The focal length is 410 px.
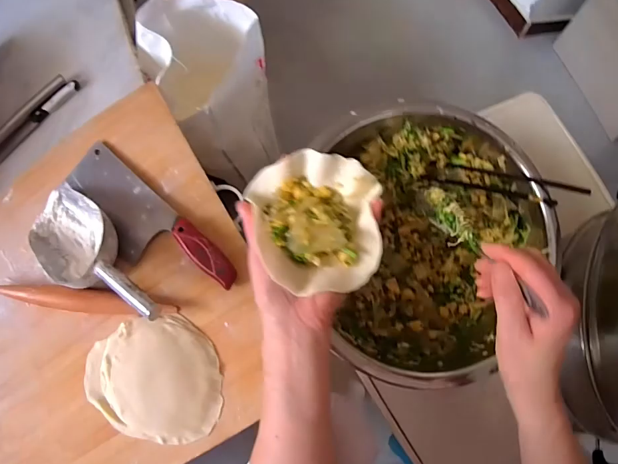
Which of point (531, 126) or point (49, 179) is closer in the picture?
point (49, 179)

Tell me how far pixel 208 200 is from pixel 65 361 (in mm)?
293

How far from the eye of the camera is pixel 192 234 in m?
0.48

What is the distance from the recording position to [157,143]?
1.786 feet

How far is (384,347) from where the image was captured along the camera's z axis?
472mm

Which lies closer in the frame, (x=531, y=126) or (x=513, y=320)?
(x=513, y=320)

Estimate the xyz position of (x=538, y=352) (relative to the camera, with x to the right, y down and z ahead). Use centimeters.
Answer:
(16.4, 8.7, 25.3)

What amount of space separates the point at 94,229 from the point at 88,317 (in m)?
0.12

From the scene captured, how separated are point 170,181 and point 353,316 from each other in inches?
11.59

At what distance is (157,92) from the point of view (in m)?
0.57

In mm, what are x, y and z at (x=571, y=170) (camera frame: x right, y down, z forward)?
(428, -106, 569)

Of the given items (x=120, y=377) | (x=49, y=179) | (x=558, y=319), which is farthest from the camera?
(x=49, y=179)

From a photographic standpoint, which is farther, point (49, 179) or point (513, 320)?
point (49, 179)

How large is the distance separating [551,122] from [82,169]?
2.461 feet

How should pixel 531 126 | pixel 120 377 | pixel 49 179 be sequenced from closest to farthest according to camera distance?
pixel 120 377, pixel 49 179, pixel 531 126

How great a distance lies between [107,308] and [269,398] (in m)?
0.26

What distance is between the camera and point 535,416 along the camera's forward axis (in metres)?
0.26

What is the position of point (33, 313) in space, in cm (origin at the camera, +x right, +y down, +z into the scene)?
(-39.3, 10.9, 47.7)

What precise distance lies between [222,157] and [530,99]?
557 millimetres

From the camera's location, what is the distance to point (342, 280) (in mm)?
351

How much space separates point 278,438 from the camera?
31.7 centimetres

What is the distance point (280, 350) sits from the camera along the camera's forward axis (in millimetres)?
337

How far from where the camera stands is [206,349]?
462 mm
